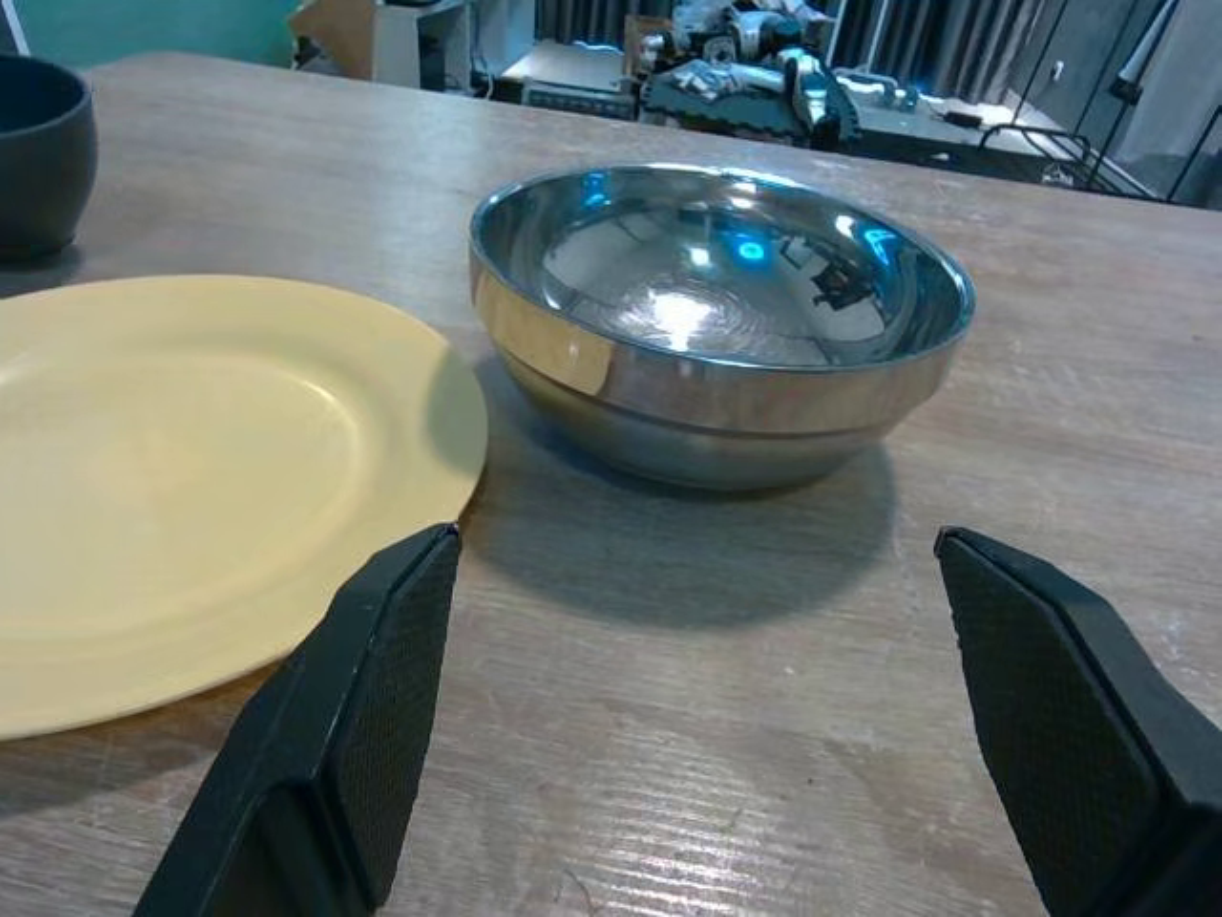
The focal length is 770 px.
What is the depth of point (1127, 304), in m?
0.451
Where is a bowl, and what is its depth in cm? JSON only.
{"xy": [724, 318], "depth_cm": 30.1}
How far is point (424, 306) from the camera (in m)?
0.337
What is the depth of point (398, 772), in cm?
8.1
